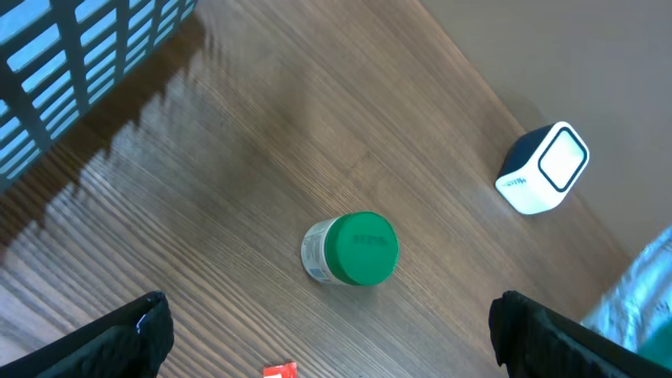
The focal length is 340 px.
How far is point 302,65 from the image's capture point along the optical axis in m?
0.41

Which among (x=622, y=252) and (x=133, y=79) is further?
(x=622, y=252)

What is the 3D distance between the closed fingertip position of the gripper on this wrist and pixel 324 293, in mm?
280

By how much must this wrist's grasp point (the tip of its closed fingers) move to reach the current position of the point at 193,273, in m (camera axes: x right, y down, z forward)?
(-0.128, 0.042, 0.212)

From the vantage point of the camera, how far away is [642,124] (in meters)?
0.51

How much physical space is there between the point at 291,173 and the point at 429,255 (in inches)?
8.33

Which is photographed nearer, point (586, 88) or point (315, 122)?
point (315, 122)

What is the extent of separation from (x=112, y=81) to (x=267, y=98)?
6.04 inches

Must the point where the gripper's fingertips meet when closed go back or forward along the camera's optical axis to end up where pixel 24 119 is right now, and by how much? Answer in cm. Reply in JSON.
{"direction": "forward", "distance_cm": 8.8}

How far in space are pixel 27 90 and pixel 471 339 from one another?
1.641ft

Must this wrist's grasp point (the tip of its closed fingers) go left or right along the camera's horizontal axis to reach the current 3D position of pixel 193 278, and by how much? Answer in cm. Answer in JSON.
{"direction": "left", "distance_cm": 12.8}

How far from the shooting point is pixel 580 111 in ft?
1.77

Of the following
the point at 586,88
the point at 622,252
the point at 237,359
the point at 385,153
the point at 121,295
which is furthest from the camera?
the point at 622,252

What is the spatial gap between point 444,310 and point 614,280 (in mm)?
452

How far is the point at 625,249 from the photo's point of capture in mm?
687

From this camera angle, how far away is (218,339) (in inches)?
12.04

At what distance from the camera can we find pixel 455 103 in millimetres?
533

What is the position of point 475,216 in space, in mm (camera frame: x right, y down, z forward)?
(203, 40, 500)

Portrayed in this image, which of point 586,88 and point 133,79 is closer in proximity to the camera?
point 133,79

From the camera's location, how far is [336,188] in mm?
398

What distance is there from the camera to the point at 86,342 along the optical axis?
0.07 metres

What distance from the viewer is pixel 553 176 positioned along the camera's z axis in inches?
19.69

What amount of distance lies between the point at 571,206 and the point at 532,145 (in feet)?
0.69

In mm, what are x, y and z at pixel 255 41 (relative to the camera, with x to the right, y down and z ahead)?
(-93, -170, 388)

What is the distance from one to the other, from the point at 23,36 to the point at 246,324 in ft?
0.88

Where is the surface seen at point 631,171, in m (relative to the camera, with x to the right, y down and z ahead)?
(0.494, -0.031, 0.565)

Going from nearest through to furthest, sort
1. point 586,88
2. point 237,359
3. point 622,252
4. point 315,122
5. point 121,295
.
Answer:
point 121,295 < point 237,359 < point 315,122 < point 586,88 < point 622,252
